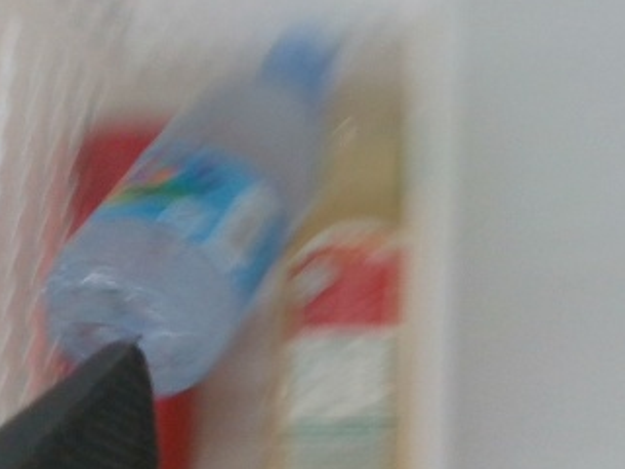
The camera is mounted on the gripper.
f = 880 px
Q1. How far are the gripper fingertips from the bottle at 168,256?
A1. 19.0 centimetres

